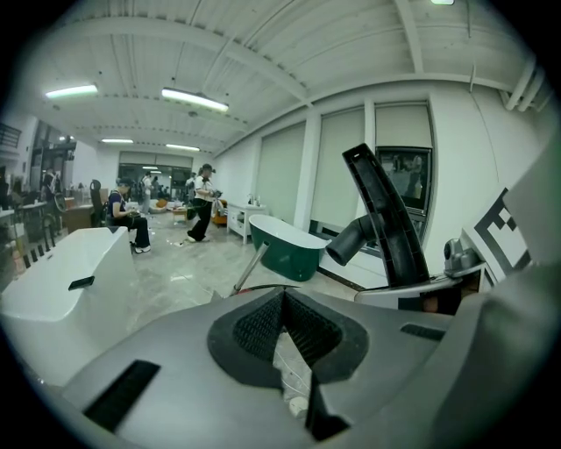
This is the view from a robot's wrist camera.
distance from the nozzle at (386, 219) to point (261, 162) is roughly 3.49 meters
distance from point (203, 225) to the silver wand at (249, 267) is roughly 2.27 meters
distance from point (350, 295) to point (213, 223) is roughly 3.99 meters
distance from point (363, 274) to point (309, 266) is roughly 0.70 meters
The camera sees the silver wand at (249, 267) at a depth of 0.59 meters.
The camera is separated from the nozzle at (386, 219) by 0.14 meters.
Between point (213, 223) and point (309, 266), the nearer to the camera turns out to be point (309, 266).
